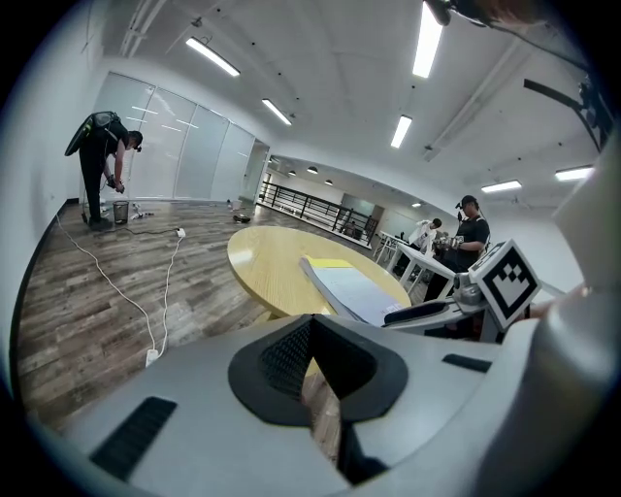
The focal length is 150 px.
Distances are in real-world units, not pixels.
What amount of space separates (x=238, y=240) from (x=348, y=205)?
18.219 ft

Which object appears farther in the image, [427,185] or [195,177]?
[427,185]

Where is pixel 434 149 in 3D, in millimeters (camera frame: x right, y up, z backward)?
(3274, 2557, -2804)

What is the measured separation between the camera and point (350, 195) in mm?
5372

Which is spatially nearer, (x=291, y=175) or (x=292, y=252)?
(x=292, y=252)

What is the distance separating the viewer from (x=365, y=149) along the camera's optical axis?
13.258 feet

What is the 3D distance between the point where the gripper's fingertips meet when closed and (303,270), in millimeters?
241

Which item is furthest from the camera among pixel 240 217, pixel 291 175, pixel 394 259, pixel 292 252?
pixel 291 175

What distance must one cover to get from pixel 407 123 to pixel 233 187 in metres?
4.924

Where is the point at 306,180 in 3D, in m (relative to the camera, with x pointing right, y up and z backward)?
(-0.210, 2.697, -5.717)

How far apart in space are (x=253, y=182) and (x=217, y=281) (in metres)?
5.106

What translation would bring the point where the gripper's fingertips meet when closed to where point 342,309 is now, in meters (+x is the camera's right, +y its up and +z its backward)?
(0.046, -0.058, -0.133)

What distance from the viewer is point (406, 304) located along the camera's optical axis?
0.354 metres

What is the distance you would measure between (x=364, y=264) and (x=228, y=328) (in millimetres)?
914

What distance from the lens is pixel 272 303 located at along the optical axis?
21.5cm

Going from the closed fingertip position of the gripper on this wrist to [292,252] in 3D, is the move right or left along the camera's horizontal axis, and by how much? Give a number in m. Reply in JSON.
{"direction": "left", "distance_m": 0.063}

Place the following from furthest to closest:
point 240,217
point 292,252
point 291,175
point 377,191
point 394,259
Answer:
point 291,175 → point 377,191 → point 240,217 → point 394,259 → point 292,252

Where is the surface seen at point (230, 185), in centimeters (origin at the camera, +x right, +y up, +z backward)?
(-259.8, 192.9, -418.9)

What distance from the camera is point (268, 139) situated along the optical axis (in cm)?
456.7

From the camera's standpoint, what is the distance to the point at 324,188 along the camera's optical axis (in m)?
5.570

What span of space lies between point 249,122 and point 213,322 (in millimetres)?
5252

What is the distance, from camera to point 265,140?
176.27 inches

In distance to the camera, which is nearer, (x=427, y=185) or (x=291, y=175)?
(x=427, y=185)

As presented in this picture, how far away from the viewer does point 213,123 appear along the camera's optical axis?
266.2 centimetres

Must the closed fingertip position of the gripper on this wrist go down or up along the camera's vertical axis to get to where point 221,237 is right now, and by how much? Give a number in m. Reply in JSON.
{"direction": "up", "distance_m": 0.176}

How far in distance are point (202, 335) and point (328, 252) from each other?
2.928 ft

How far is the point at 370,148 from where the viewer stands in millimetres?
3971
